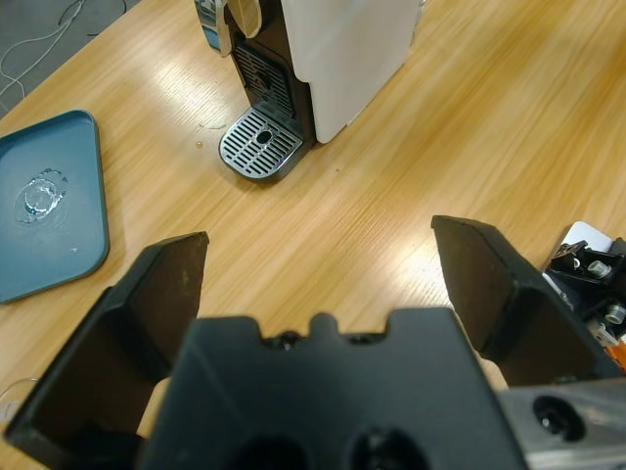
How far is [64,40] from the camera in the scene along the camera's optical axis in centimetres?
152.8

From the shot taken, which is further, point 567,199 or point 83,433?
point 567,199

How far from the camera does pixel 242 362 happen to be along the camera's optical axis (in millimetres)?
52

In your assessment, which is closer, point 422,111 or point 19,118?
point 422,111

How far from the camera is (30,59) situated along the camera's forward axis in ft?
4.96

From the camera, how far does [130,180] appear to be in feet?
1.19

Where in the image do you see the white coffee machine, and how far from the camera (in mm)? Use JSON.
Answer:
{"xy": [343, 49], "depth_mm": 261}

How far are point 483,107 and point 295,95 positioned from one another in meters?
0.24

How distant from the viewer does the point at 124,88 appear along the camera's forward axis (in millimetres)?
404

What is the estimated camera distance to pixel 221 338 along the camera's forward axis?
56 millimetres

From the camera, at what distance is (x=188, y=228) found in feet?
1.11

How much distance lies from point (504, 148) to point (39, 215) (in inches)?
22.45

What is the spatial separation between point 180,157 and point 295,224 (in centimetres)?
17.6

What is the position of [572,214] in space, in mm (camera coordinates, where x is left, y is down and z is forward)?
(-276, -43, 313)

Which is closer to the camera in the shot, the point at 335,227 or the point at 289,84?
the point at 289,84

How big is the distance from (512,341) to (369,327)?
220mm

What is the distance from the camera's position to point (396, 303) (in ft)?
0.98

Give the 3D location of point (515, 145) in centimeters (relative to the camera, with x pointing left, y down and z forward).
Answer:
(-23.2, -12.8, 34.2)
